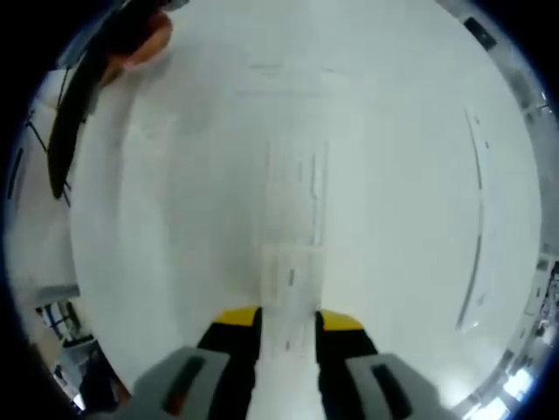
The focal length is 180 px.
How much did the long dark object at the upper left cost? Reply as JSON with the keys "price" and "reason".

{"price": null, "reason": "The photo can't show what it cost."}

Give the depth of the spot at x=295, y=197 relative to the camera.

12.0 cm

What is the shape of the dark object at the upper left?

Long and narrow

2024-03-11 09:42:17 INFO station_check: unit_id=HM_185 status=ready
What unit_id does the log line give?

The log line gives the unit_id as HM_185.

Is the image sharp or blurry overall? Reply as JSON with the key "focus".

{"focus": "blurry"}

